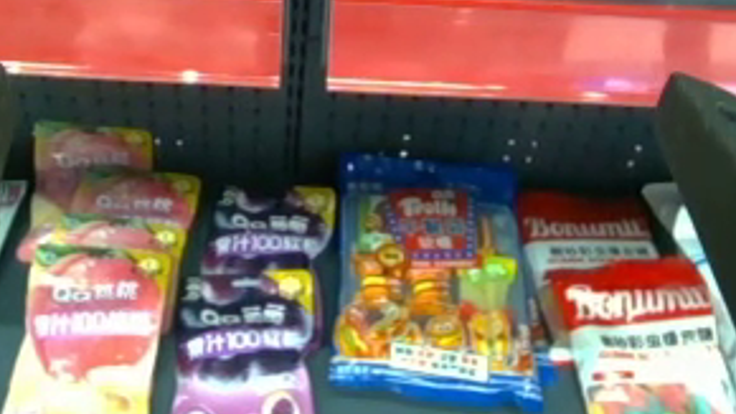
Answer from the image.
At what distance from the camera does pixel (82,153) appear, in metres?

0.742 metres

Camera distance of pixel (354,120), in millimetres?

767 millimetres

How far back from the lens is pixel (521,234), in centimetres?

76.8 centimetres

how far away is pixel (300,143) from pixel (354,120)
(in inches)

2.2 inches

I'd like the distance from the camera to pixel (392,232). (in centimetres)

72.0 centimetres

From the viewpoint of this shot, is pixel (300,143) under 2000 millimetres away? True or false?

true

